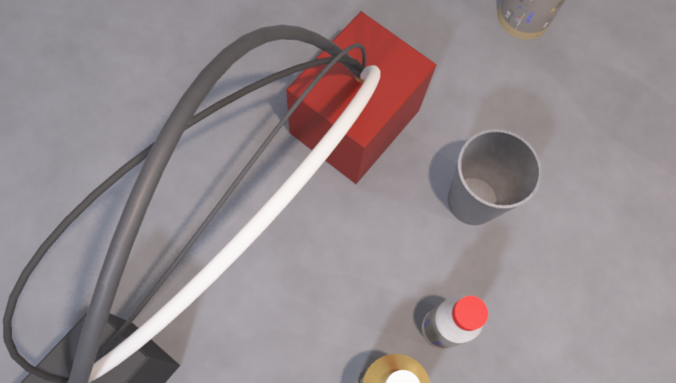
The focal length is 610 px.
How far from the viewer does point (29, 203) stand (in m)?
0.69

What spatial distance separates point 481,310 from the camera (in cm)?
54.6

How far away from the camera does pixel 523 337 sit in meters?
0.67

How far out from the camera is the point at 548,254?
0.70m

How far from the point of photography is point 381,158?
73.0cm

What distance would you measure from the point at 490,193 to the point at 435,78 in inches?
6.45

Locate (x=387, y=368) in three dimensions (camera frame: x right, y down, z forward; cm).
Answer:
(4.4, 15.9, 54.8)

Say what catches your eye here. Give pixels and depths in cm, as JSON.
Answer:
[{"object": "cup", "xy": [493, 176], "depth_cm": 70.4}, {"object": "bottle", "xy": [454, 321], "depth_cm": 55.3}]

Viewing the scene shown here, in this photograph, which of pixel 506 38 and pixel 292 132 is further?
pixel 506 38

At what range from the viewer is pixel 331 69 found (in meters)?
0.64

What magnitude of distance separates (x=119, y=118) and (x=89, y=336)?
1.508ft

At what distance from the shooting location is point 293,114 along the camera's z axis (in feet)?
2.21

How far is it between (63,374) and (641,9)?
2.664ft

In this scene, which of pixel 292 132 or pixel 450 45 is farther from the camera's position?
pixel 450 45

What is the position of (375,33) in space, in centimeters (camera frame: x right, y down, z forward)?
(4.1, -16.9, 65.4)

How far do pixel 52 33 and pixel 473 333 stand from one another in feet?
2.03

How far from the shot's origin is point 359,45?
21.99 inches

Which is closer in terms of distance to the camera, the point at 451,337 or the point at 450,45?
the point at 451,337
